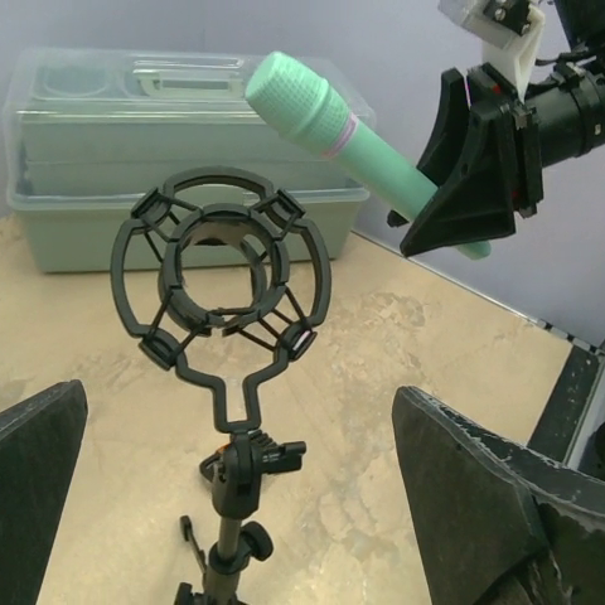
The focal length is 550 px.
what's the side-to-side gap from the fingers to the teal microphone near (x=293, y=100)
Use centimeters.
2.4 cm right.
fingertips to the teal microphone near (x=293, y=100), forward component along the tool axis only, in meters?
0.228 m.
